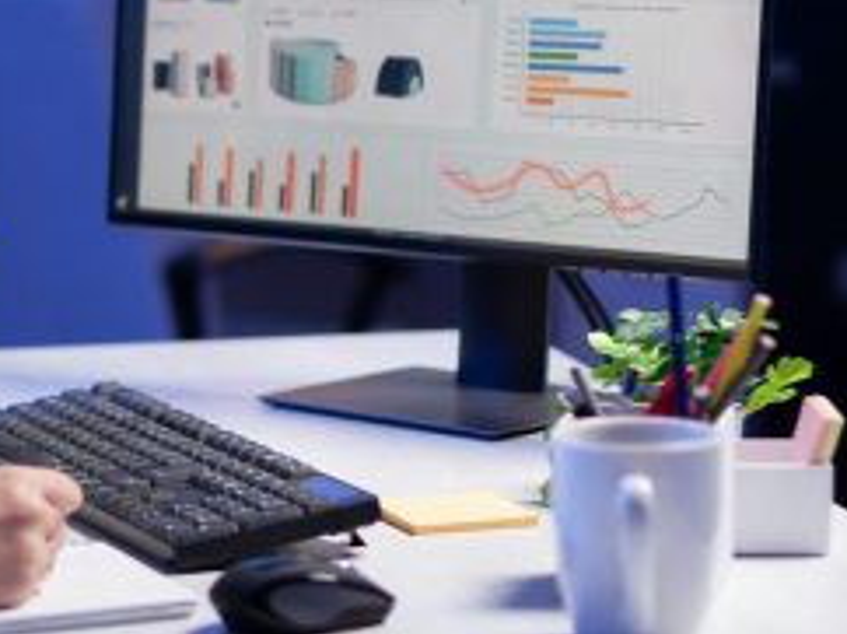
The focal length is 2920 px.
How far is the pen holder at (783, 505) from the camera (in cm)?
161.3
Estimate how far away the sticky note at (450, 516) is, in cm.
169.8
